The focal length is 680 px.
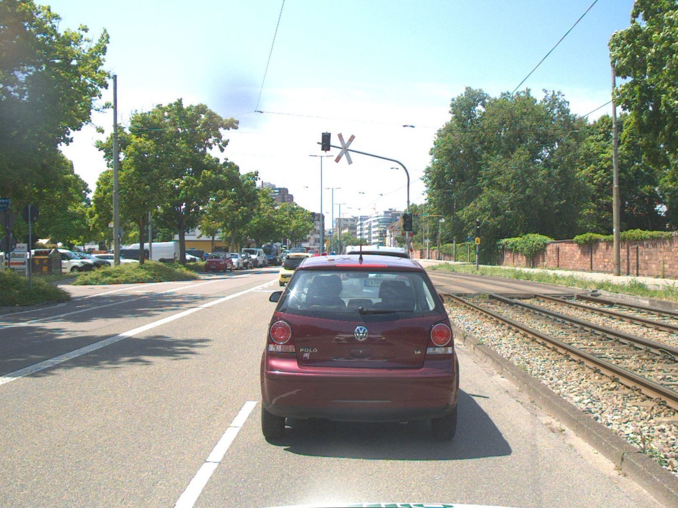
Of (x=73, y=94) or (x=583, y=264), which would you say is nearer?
(x=73, y=94)

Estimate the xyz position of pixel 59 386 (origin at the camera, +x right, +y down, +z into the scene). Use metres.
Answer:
(-3.13, 1.42, 7.82)

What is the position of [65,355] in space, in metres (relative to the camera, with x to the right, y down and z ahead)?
(-3.87, 1.37, 9.83)

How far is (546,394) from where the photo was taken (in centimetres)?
703

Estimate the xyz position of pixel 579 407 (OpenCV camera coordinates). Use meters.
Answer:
(2.35, 1.43, 6.62)

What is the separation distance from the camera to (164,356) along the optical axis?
994 cm

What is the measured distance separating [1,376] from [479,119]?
6924cm

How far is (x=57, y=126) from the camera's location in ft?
69.9

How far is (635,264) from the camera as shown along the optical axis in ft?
114

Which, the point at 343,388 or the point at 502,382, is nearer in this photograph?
the point at 343,388

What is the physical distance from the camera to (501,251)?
66.7 meters

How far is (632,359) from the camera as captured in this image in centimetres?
1003

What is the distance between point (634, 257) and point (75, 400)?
33.2 m

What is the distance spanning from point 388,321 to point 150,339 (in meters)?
7.54

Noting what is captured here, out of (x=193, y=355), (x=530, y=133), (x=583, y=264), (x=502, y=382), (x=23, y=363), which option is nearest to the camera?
(x=502, y=382)

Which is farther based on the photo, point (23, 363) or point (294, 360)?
point (23, 363)

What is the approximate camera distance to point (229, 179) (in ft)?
166

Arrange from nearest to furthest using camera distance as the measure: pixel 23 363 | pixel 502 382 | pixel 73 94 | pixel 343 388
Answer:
1. pixel 343 388
2. pixel 502 382
3. pixel 23 363
4. pixel 73 94

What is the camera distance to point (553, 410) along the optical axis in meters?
6.76

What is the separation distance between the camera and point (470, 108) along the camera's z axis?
237 ft

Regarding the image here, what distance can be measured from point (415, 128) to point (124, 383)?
18202mm

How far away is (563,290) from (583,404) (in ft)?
63.2

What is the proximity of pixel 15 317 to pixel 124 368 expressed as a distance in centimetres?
1024
